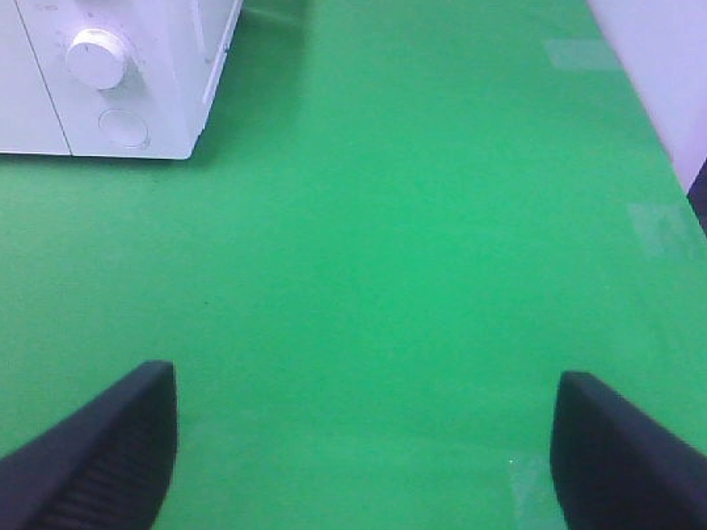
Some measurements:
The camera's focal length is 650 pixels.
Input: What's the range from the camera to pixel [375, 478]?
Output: It's roughly 0.358 m from the lens.
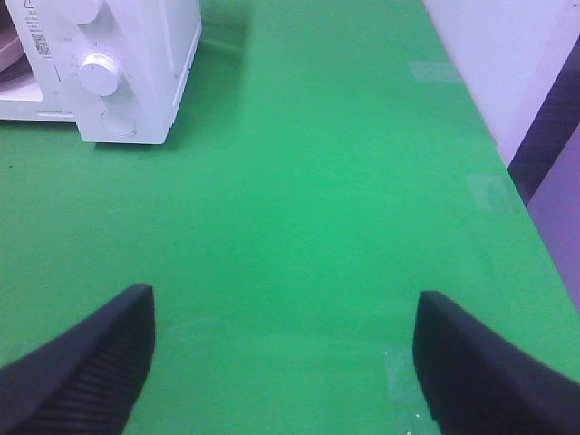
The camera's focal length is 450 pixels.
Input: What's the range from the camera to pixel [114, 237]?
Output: It's roughly 0.435 m from the lens.
